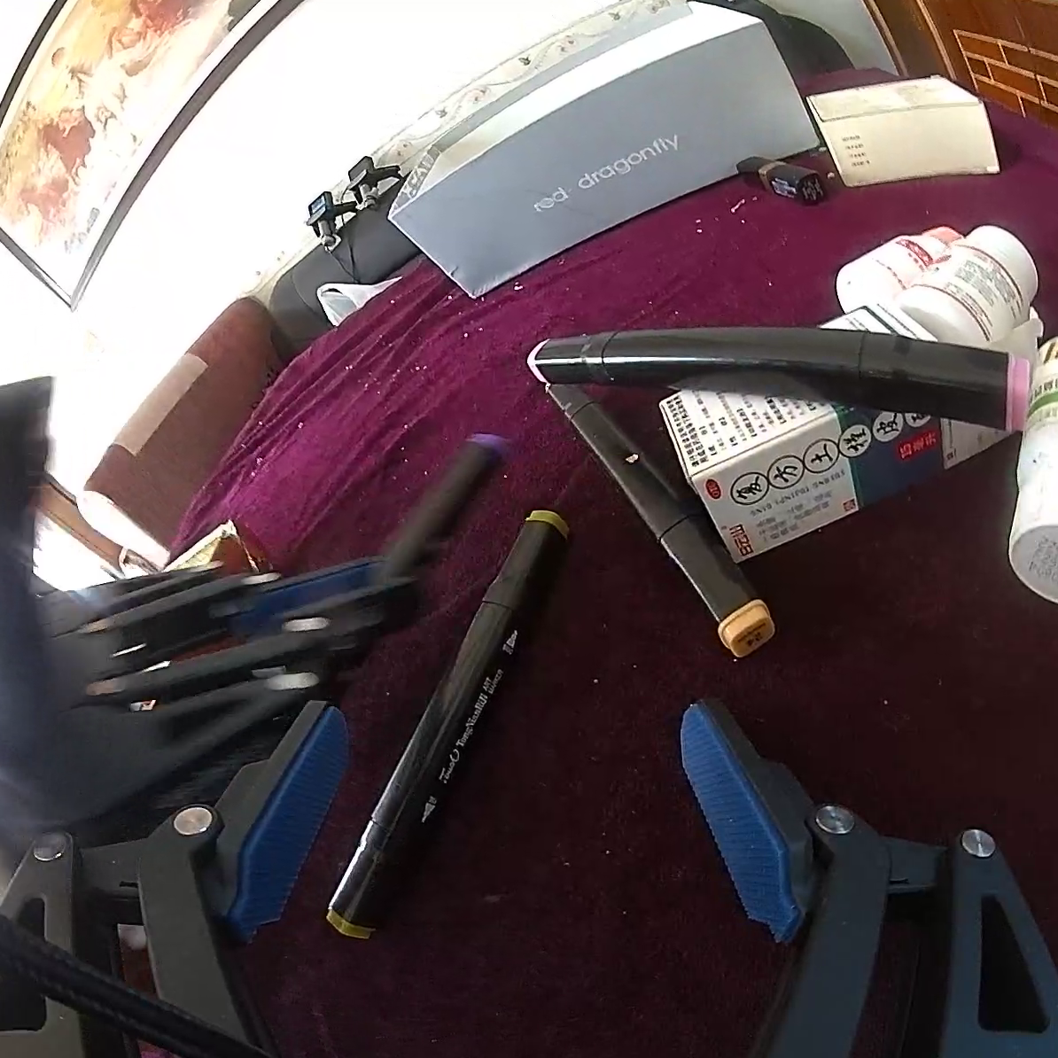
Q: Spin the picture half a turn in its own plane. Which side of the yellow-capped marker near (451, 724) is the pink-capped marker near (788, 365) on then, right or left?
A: left
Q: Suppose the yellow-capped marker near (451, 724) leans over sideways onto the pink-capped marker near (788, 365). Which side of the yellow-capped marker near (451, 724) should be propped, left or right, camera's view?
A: right
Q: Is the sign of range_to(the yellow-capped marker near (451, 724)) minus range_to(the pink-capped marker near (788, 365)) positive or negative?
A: positive
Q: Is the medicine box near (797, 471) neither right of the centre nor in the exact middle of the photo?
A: no
